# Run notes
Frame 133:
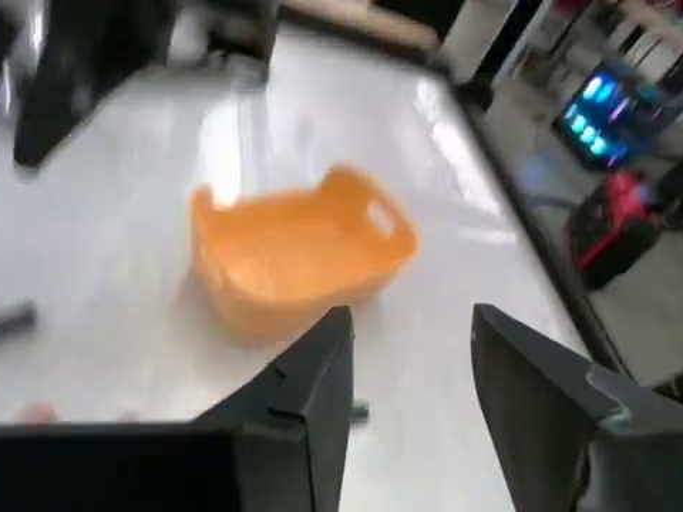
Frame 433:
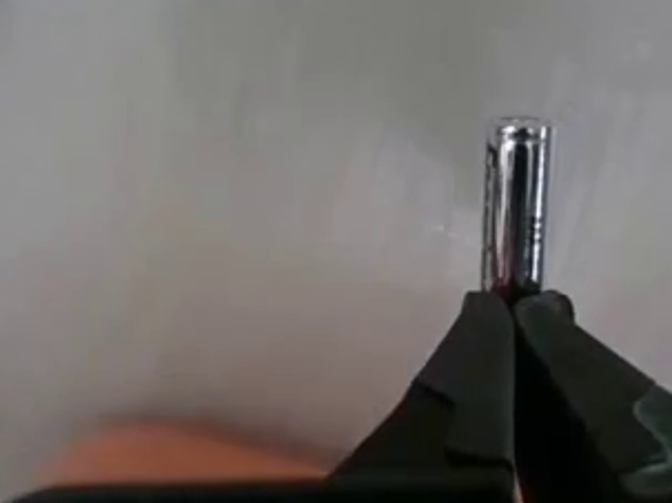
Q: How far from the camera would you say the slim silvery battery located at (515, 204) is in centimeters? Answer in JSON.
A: {"result_cm": 10.5}
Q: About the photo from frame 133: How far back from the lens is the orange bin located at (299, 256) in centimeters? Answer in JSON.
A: {"result_cm": 37.0}
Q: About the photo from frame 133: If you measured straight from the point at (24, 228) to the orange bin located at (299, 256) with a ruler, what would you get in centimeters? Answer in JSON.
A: {"result_cm": 18.2}
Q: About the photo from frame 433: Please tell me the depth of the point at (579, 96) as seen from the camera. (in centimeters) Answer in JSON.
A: {"result_cm": 12.6}
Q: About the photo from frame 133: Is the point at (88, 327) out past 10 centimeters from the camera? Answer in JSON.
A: {"result": true}
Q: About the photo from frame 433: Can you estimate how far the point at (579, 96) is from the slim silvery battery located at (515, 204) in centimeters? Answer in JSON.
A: {"result_cm": 3.5}
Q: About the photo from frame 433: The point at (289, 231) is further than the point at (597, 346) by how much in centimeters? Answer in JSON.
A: {"result_cm": 6.2}
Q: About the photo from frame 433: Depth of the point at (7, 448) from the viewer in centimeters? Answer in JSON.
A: {"result_cm": 18.3}
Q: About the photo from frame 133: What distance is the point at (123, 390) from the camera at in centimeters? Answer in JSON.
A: {"result_cm": 26.2}
